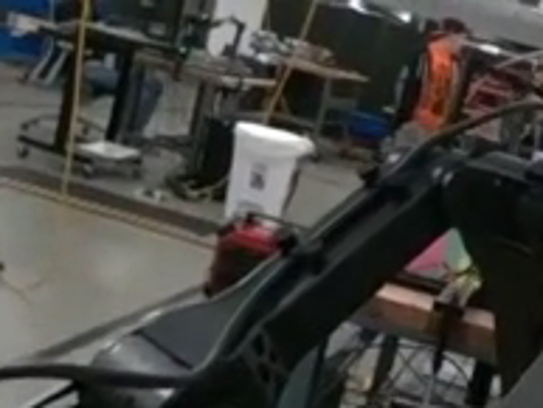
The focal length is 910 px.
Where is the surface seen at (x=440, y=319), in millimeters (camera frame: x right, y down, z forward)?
(325, 223, 1740)

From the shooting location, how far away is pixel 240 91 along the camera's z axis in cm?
584.2

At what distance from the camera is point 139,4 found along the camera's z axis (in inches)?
231.40

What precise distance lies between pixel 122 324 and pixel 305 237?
355.5 cm

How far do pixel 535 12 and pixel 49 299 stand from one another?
3.112 metres

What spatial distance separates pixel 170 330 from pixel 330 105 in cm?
530.7

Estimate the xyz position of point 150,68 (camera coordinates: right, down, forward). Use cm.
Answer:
(-70.2, -83.4, 603.5)

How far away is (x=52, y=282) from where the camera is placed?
4.280m

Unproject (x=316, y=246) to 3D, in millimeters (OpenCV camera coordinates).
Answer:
(25, 22, 493)

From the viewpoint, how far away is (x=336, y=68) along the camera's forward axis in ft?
18.255

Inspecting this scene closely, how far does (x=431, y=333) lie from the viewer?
1745 mm

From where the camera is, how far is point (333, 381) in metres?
2.261

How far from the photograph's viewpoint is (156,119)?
6.189 meters

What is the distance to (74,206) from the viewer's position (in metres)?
5.623

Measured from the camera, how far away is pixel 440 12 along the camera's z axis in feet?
18.218
